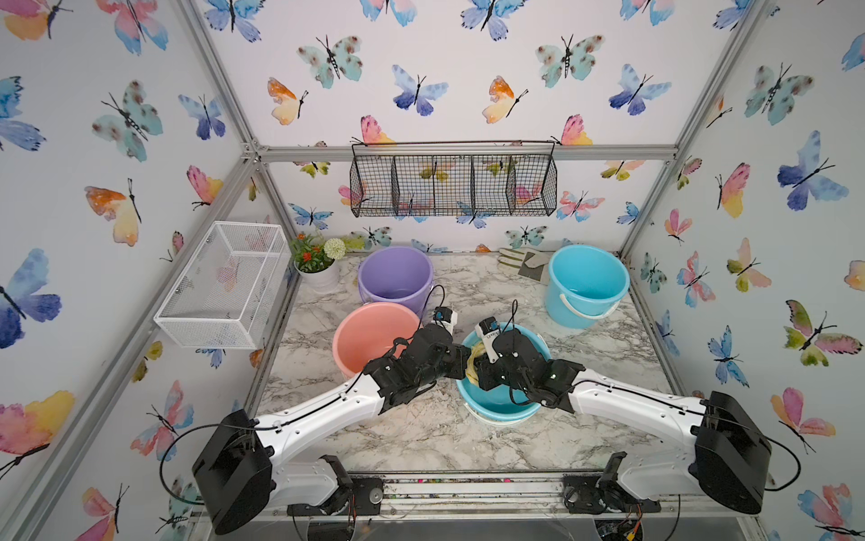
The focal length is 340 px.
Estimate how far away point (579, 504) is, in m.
0.744
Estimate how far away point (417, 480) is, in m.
0.783
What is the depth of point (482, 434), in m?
0.845
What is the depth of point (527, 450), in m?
0.822
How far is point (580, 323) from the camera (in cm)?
104.5
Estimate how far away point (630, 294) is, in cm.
114.7
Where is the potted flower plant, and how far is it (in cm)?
(315, 261), 102.0 cm
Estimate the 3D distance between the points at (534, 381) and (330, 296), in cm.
75.2
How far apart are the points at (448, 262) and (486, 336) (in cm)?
52.7
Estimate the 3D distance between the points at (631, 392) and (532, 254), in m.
0.766
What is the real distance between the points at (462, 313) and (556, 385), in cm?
52.5
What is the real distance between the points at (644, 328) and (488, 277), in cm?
51.3
